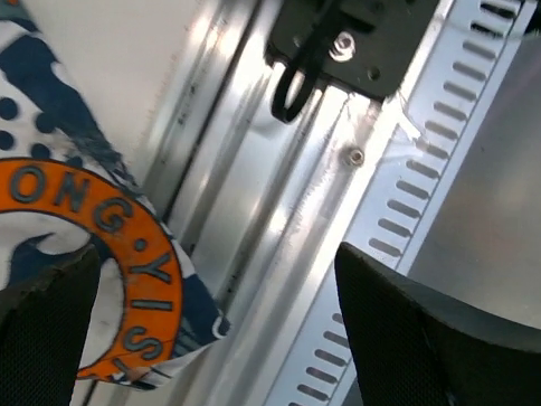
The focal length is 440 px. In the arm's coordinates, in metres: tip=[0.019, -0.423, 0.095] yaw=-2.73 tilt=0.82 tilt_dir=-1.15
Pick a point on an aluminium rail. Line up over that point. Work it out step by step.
Aluminium rail: at (306, 208)
Going straight down, the gripper lands at: (215, 227)
Error right in the image: about 0.047 m
Error up in the image: about 0.010 m
Image right, in the arm's axes = (cos(yaw), sin(yaw)) = (cos(-2.73), sin(-2.73)) = (-0.916, -0.400)
Image up, in the arm's axes = (-sin(yaw), cos(yaw)) = (0.400, -0.916)
Move = error right * image right + error up * image up = 0.047 * (-0.916, -0.400) + 0.010 * (0.400, -0.916) = (-0.039, -0.028) m
Target = tip + move = (0.019, -0.423) + (-0.039, -0.028) = (-0.020, -0.451) m
Length of the move = sqrt((-0.039)^2 + (-0.028)^2) = 0.048 m
Lined up to begin with (within 0.02 m)? 0.048 >= 0.02, so no
